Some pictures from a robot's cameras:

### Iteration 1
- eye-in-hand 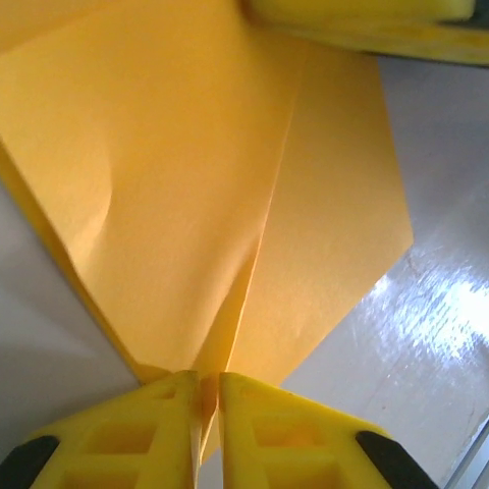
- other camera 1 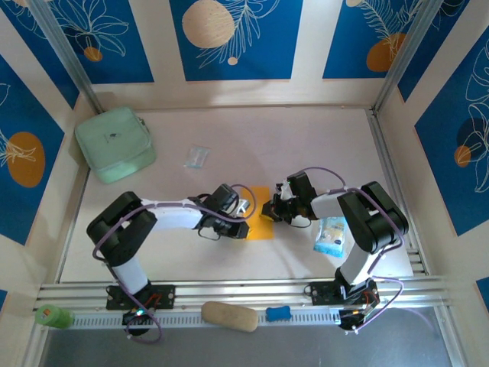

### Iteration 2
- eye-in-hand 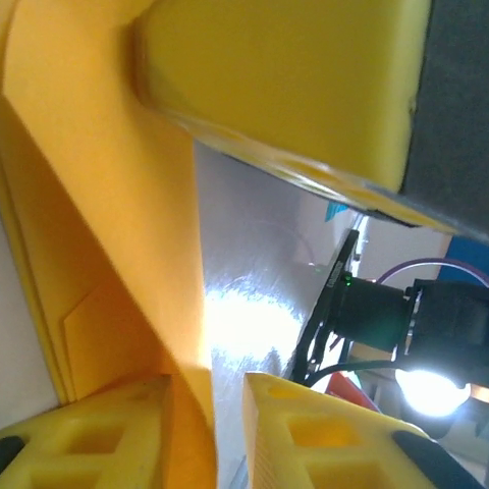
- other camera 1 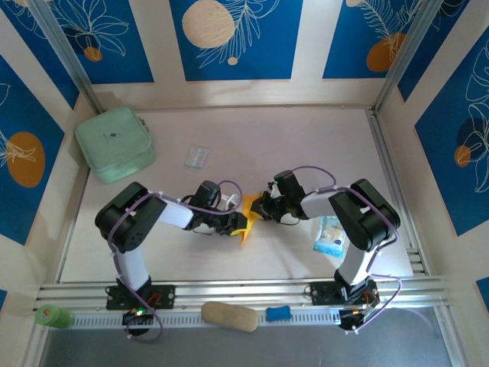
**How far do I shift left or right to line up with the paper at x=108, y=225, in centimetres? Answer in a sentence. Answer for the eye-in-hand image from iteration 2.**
The arm's lateral step to align the jaws with the paper at x=108, y=225 is 1.6 cm to the left.

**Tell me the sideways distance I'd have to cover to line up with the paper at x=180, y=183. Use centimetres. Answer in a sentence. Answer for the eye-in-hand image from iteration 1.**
To line the gripper up with the paper at x=180, y=183, it needs to move 0.6 cm to the left.

